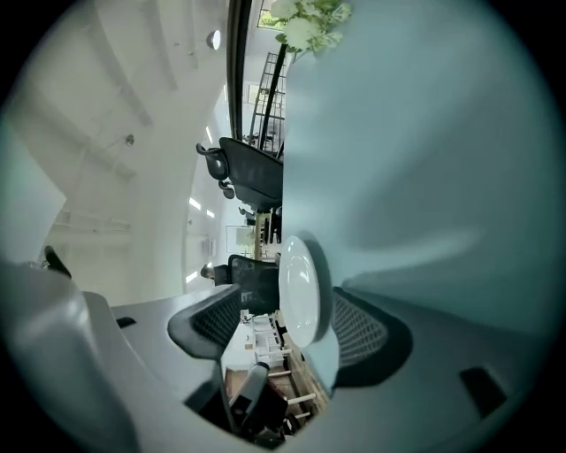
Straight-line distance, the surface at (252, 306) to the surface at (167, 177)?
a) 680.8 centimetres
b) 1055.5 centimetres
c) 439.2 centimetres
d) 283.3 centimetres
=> d) 283.3 centimetres
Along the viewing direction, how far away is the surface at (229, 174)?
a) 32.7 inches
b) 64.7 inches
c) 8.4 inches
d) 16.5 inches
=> a) 32.7 inches
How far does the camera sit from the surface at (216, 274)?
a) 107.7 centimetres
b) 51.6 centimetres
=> a) 107.7 centimetres
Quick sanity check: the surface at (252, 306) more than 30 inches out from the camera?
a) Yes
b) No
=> a) Yes
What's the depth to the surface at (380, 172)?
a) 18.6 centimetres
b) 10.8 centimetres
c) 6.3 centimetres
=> c) 6.3 centimetres
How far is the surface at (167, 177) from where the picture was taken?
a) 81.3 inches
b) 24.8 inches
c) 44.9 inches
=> a) 81.3 inches
